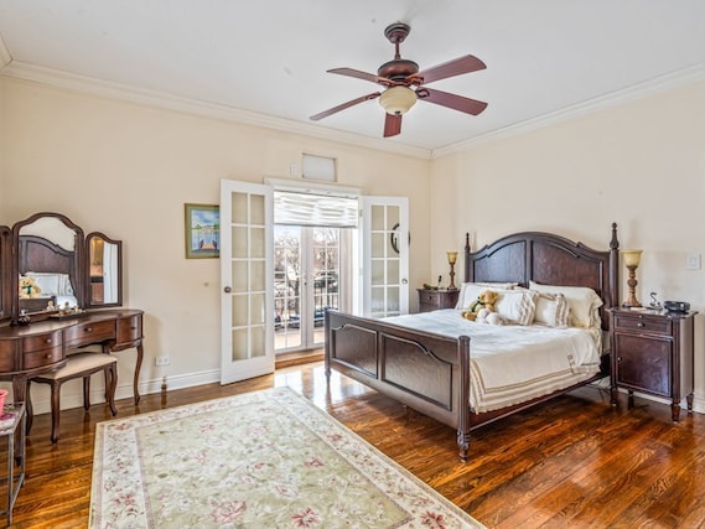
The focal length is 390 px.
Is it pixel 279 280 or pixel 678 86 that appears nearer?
pixel 678 86

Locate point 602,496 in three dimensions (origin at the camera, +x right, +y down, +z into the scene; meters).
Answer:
(1.37, 1.27, 2.20)

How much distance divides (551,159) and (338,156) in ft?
8.02

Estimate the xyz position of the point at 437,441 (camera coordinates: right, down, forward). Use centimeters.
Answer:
(60, 126, 281)

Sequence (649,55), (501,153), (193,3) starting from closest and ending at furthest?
(193,3)
(649,55)
(501,153)

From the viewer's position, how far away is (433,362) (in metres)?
2.81

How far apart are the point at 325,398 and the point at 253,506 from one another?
1606 mm

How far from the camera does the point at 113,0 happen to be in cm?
234

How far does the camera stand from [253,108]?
411 cm

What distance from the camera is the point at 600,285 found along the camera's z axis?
3.92 metres

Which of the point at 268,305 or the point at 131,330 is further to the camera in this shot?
the point at 268,305

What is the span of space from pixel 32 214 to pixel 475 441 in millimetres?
3917

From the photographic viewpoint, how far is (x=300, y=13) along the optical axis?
98.8 inches

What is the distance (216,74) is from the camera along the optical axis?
10.9 ft

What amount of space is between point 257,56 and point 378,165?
2577 mm

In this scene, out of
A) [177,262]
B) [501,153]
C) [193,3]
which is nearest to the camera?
[193,3]

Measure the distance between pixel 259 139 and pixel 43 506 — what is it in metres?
3.61

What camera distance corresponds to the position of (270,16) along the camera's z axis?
2.54 metres

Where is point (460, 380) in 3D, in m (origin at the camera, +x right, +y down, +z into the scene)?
(0.70, 0.76, 2.58)

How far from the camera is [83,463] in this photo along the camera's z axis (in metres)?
2.46

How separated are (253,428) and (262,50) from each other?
9.42 feet

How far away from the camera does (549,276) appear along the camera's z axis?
432 cm

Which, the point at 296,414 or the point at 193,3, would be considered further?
the point at 296,414
